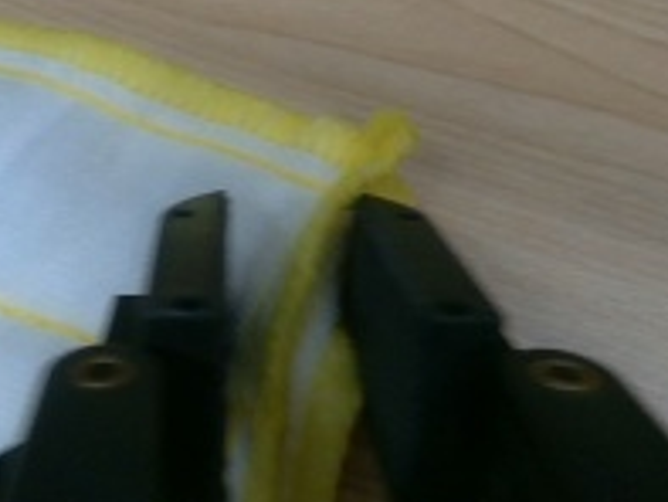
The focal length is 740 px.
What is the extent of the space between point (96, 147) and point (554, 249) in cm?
7.2

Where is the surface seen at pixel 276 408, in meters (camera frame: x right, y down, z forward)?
(-0.007, 0.019, 0.088)

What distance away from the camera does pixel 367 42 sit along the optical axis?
13.4cm

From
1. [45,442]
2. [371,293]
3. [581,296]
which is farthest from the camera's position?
[581,296]

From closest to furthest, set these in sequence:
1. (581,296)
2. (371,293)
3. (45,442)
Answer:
(45,442)
(371,293)
(581,296)

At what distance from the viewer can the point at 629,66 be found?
134mm

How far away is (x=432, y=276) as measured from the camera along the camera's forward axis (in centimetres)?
8.1

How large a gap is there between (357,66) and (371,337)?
0.204ft

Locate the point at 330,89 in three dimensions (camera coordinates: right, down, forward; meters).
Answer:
(-0.001, -0.028, 0.129)

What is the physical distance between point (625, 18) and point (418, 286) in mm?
86

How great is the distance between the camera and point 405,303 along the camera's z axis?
7.7cm

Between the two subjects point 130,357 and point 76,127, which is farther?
point 76,127

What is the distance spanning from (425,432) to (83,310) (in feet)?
0.15

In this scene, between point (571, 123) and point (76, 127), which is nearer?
point (76, 127)

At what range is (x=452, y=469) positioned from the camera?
79 millimetres

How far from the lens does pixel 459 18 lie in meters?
0.14

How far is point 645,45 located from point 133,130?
0.296 feet

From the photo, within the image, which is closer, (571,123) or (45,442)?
(45,442)

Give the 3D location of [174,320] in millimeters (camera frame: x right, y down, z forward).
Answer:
(-16, 7, 71)

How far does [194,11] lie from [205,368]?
8.5 centimetres

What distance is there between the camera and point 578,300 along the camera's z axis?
11.8cm

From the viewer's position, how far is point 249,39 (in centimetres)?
13.3

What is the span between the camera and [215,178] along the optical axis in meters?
0.10
